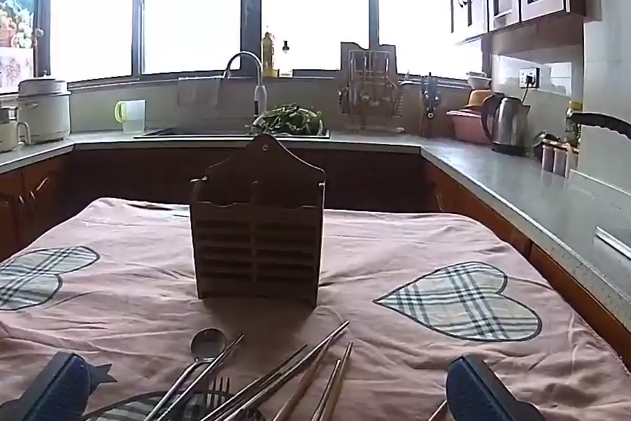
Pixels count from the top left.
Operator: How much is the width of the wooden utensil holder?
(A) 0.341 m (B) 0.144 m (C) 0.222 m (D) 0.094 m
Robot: B
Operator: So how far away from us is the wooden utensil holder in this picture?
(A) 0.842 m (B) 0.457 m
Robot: B
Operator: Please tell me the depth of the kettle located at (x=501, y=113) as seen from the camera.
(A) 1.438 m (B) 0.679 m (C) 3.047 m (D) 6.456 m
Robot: A
